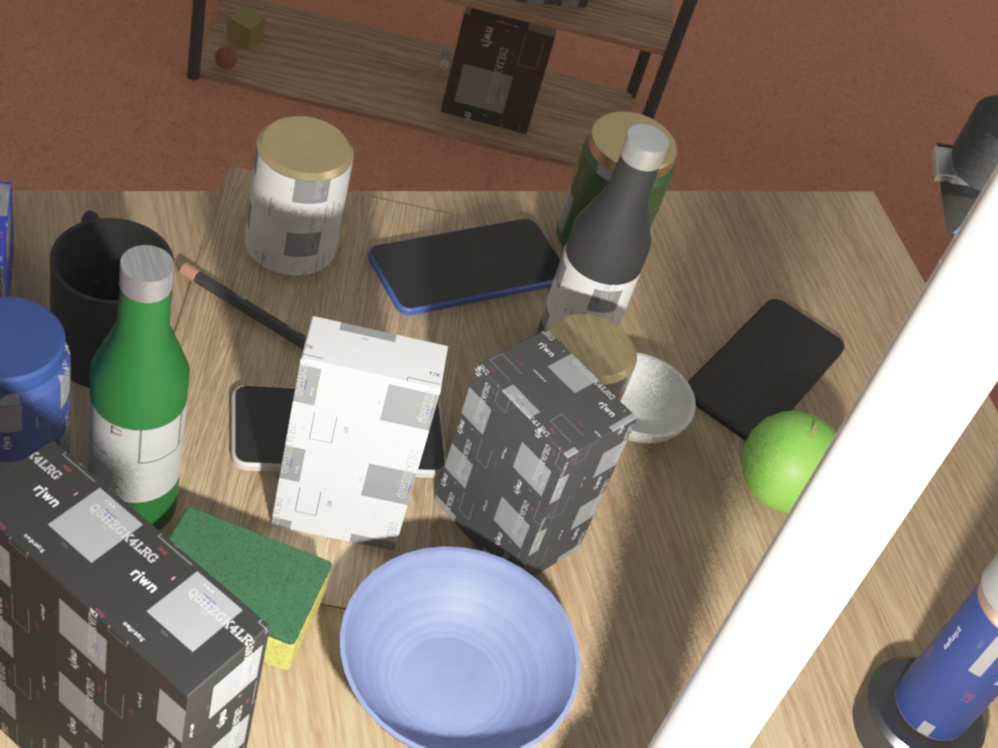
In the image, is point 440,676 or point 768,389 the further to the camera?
point 768,389

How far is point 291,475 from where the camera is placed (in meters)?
1.00

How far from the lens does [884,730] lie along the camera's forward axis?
1002 mm

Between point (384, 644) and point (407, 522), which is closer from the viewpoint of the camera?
point (384, 644)

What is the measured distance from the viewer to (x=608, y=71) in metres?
2.86

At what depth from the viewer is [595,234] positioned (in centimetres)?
108.9

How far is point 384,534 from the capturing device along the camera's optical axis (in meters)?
1.04

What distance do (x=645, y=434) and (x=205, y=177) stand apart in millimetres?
1461

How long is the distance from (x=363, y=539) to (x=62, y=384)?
23.8 centimetres

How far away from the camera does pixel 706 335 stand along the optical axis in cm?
126.7

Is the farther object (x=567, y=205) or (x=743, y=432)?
(x=567, y=205)

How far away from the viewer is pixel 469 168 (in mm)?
2586

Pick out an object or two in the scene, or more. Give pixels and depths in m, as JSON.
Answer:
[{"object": "phone", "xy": [764, 367], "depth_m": 1.244}, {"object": "can", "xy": [298, 195], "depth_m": 1.135}]

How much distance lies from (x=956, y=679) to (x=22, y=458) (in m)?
0.60

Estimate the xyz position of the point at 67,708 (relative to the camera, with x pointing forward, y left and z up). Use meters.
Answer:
(0.813, 0.234, -0.181)

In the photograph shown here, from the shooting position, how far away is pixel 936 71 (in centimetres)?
311.4

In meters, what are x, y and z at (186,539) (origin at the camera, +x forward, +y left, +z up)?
(0.974, 0.203, -0.108)

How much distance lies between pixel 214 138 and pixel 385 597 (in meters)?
1.65
